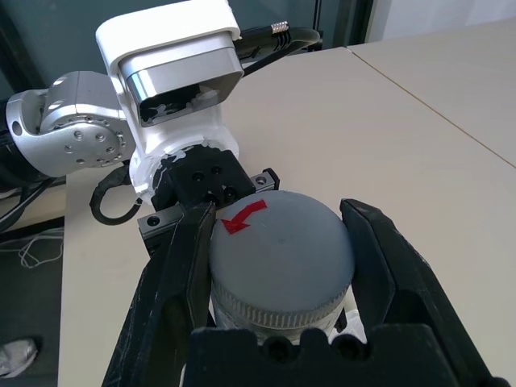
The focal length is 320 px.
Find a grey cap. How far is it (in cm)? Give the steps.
Pixel: (282, 251)
Endpoints: (210, 267), (354, 267)
Apparent size = 354 − 210 = 144 px
True size ≈ 4.7 cm
Depth = focal length × true size / apparent size = 320 × 4.7 / 144 = 10.4 cm
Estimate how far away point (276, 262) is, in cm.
10.9
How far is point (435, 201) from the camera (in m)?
0.399
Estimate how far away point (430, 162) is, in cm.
45.3
